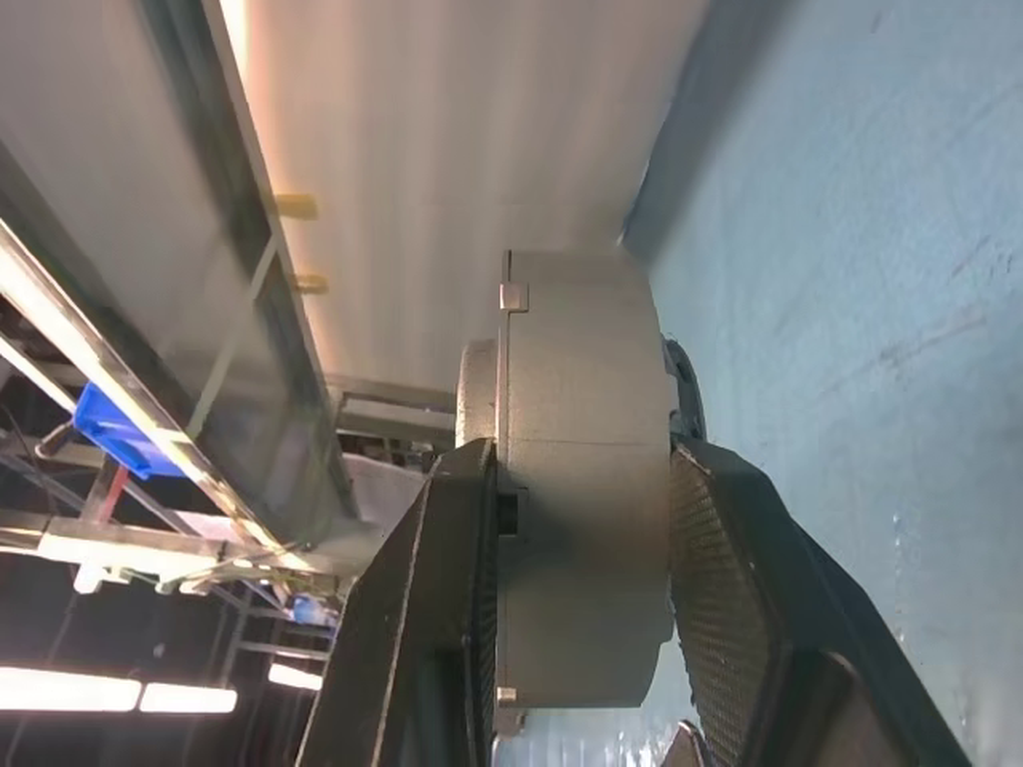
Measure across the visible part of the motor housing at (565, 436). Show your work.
Actual size: about 7.4 cm
Endpoints: (557, 706), (572, 256)
Apparent size = sqrt((572 - 557)^2 + (706 - 256)^2) = 450 px
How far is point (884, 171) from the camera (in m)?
0.25
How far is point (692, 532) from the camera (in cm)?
7.9
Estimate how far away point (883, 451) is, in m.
0.22
